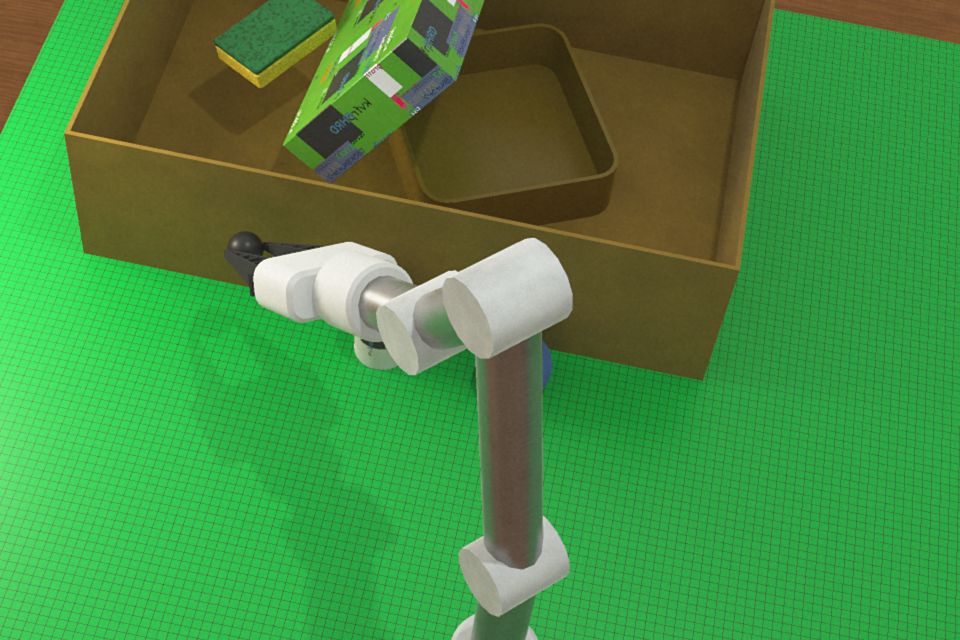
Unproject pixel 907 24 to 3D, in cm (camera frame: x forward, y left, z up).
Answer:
(294.2, -72.5, 50.1)

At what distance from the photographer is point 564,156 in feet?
5.805

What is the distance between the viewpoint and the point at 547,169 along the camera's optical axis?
1757 millimetres

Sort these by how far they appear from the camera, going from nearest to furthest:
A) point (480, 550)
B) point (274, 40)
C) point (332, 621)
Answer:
point (480, 550), point (332, 621), point (274, 40)

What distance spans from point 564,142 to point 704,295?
32.1cm

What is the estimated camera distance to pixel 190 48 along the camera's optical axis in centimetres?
181.9

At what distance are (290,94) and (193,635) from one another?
2.008 feet

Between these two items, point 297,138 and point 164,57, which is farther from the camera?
point 164,57

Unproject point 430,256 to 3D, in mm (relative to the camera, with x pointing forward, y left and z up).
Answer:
(1556, 44, 57)

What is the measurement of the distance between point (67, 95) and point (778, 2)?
1531 millimetres

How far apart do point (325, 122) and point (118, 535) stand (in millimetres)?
404

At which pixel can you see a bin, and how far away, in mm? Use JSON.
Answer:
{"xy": [511, 134], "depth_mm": 1781}

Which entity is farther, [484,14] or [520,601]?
[484,14]

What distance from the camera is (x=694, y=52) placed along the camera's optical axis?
183.8 centimetres

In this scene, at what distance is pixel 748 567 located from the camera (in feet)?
4.966

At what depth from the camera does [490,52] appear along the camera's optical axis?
1.809 meters

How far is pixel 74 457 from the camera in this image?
1522 mm

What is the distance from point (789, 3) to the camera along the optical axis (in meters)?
2.948
